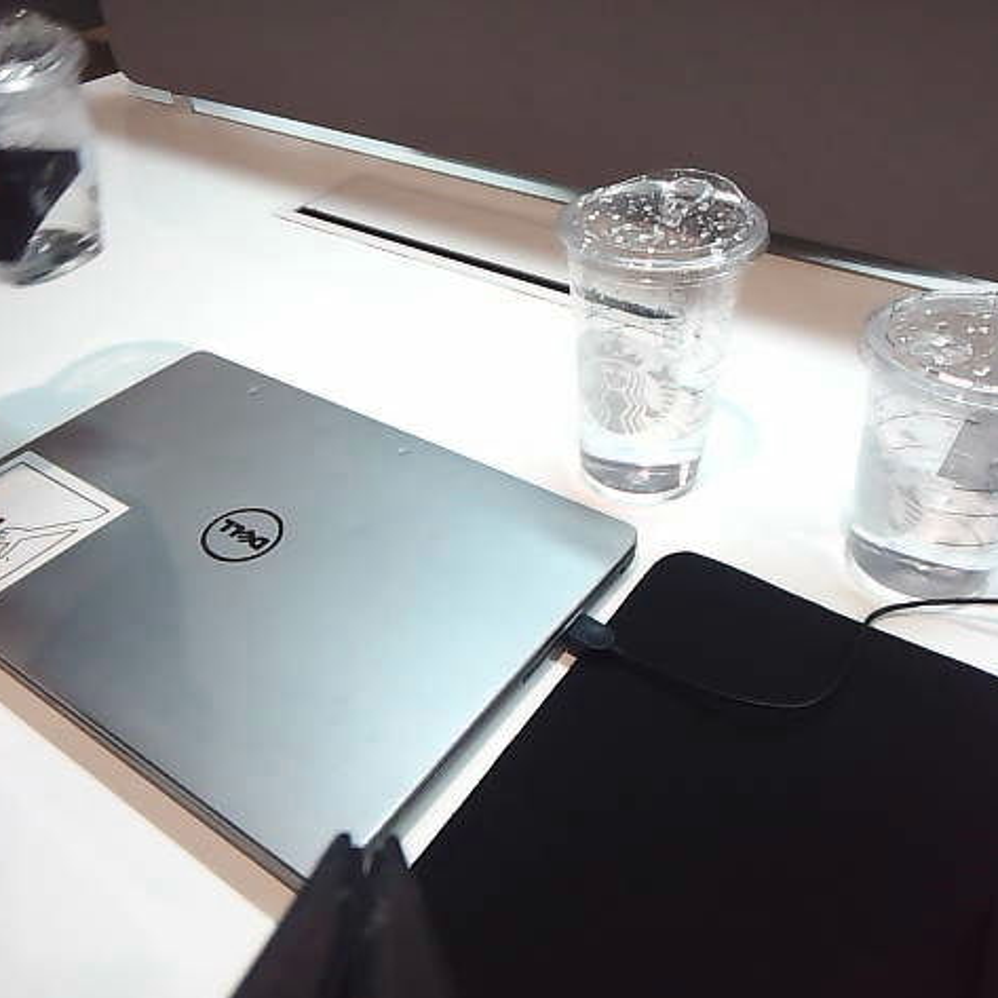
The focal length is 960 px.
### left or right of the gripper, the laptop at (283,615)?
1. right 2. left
2.

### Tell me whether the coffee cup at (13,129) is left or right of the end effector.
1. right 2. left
2.

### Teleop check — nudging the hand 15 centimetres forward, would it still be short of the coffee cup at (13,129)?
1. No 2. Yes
2.

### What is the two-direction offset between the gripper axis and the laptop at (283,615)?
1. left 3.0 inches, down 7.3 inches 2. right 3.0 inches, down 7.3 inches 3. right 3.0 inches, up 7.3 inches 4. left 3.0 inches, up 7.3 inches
1.

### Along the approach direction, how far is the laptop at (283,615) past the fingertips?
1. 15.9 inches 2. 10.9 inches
2.

